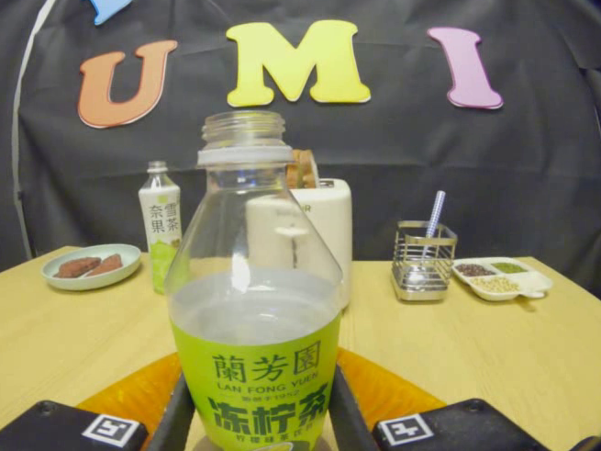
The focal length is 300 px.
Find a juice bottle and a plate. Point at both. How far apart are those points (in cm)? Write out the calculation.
Juice bottle: at (253, 278), depth ~ 9.1 cm
Plate: at (86, 283), depth ~ 42.0 cm
Offset across the image ~ 30.2 cm
Depth offset = 42.0 - 9.1 = 32.9 cm
Distance = sqrt(offset across the image**2 + depth offset**2) = sqrt(30.2**2 + 32.9**2) = 44.7 cm
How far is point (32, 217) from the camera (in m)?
0.75
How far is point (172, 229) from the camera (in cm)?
41.5
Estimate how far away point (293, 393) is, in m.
0.09
